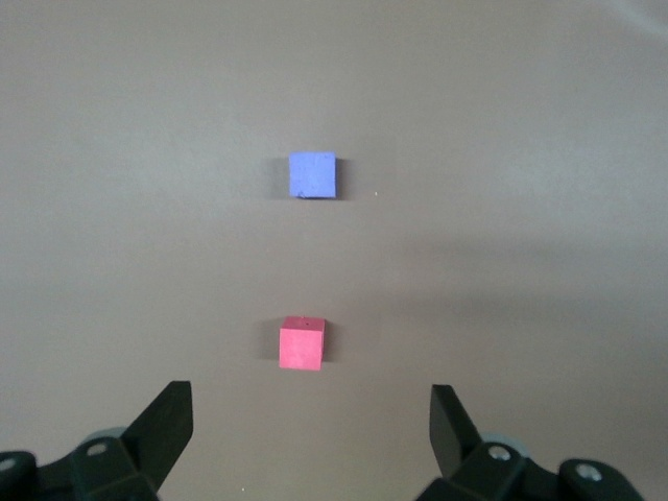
**Question:** Okay, the spot at (493, 471) versus the spot at (251, 467): which one's closer to the camera?
**Answer:** It's the spot at (493, 471).

**Question:** which of the spot at (73, 446) and the spot at (228, 49) does the camera see from farther away
**Answer:** The spot at (73, 446) lies farther out.

**Question:** Give me the range from the camera to the spot at (231, 233). (in cm)
**Answer:** About 61.0 cm from the camera.

**Question:** Work out how far the spot at (231, 233) is from the spot at (474, 353). (in cm)
**Answer:** They're about 41.8 cm apart.

**Question:** Determine the distance from the spot at (222, 223) to the spot at (493, 471). (in cm)
**Answer:** Straight line: 56.0 cm.

**Question:** Depth estimate for the spot at (222, 223), please. (in cm)
**Answer:** I'd estimate 60.8 cm.

**Question:** Give me the depth of the spot at (474, 353). (in cm)
**Answer:** Roughly 63.0 cm from the viewpoint.

